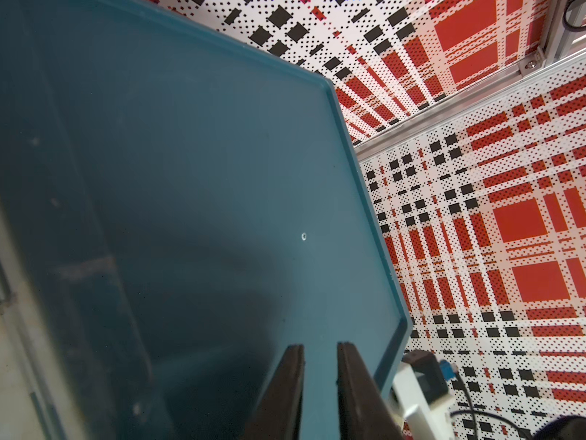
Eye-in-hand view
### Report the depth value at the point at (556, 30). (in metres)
Approximately 0.32 m.

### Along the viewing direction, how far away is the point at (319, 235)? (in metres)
Somewhere near 0.14 m.

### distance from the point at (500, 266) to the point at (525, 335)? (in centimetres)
Looks like 13 cm.

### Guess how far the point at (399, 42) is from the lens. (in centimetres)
Its depth is about 34 cm.

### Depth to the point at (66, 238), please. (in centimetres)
I'd estimate 7 cm.

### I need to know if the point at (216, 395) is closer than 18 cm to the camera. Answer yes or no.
yes

